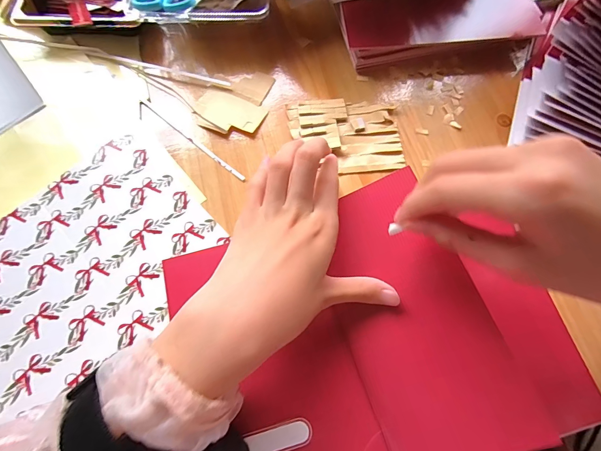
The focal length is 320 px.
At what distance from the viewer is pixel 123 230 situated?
0.779 ft

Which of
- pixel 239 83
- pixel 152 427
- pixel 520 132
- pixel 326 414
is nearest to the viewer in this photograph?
pixel 152 427

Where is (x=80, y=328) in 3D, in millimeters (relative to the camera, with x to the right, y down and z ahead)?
(-149, 70, 215)

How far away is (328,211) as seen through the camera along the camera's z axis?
196 millimetres

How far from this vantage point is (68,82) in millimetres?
278

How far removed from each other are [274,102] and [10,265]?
23.4 cm

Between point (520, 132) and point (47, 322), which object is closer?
point (47, 322)

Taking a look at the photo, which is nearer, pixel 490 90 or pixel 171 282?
pixel 171 282

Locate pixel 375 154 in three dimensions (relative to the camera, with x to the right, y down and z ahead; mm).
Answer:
(62, -58, 260)

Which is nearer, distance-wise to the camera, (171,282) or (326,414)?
(326,414)

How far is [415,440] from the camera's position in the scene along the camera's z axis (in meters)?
0.190

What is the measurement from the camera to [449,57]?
0.295 m

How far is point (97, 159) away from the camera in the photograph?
0.838 ft

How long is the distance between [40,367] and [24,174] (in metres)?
0.148

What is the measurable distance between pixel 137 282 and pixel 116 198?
2.74 inches

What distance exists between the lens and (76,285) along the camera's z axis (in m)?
0.223

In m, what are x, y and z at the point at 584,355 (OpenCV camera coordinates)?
(0.188, 0.086, 0.211)

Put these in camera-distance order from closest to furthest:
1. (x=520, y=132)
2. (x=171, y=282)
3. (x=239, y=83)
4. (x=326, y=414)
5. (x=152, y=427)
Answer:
(x=152, y=427)
(x=326, y=414)
(x=171, y=282)
(x=520, y=132)
(x=239, y=83)

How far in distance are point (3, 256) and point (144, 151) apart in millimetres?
124

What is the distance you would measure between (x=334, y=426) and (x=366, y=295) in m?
0.084

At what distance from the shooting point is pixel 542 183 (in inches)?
4.40

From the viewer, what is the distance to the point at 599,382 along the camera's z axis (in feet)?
0.673

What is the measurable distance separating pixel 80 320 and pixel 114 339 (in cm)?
2.9
